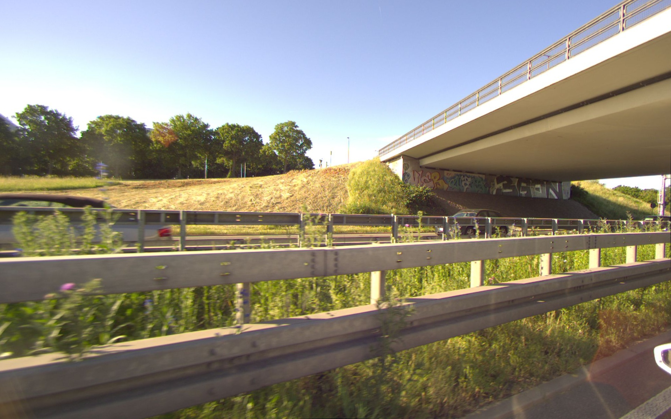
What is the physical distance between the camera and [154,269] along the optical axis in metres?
3.74

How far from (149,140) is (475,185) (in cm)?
6362

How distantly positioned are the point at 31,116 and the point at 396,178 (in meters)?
70.4

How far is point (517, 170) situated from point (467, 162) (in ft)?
34.8

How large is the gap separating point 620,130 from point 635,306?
16.8m

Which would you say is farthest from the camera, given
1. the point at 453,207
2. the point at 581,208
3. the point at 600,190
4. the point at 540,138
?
the point at 600,190

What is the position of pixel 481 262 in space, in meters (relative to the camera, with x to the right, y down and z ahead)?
(1.48, 0.50, 3.55)

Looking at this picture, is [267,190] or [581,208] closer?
[267,190]

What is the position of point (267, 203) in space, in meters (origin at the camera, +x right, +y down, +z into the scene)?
(-5.38, -0.63, 26.11)

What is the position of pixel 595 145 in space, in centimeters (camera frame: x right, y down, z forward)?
(1641, -408, 2190)

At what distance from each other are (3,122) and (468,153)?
8596 cm

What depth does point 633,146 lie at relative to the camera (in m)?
21.8

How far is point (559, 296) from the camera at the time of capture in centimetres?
370

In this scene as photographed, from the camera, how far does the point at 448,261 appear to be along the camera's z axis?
305 cm

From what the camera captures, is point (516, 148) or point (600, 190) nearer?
point (516, 148)

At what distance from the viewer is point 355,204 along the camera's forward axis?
2573 cm

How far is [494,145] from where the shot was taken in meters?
23.2

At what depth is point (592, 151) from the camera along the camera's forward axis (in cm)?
2445

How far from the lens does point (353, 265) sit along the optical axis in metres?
2.48

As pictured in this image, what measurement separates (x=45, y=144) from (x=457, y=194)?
77529 mm

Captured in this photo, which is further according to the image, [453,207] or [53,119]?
[53,119]

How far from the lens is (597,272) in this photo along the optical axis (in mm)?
4155

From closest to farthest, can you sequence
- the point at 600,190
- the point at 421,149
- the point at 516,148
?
the point at 516,148 → the point at 421,149 → the point at 600,190
